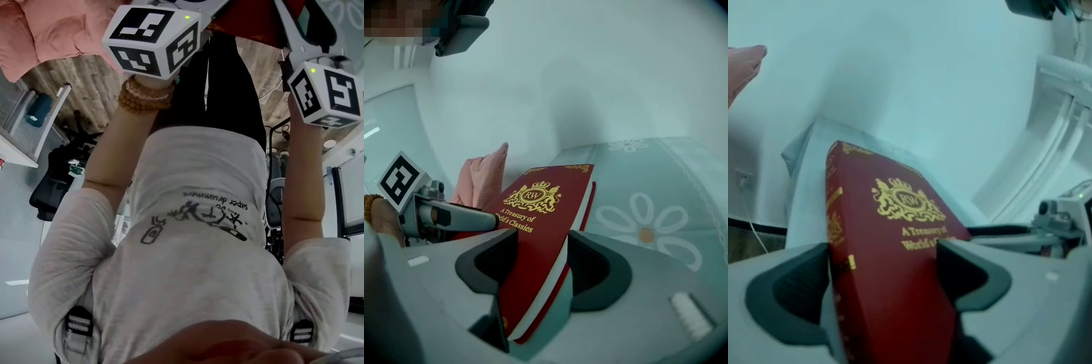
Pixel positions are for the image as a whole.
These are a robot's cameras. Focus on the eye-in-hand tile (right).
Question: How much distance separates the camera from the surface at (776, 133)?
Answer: Maybe 30.8 centimetres.

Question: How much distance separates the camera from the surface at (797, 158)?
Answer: Maybe 39.7 centimetres.

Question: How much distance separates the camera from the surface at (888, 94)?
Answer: Maybe 45.0 centimetres.

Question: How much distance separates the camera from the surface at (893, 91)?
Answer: Maybe 45.4 centimetres.

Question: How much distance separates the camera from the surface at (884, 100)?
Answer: Maybe 45.6 centimetres.

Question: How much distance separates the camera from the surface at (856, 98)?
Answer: Maybe 40.3 centimetres.

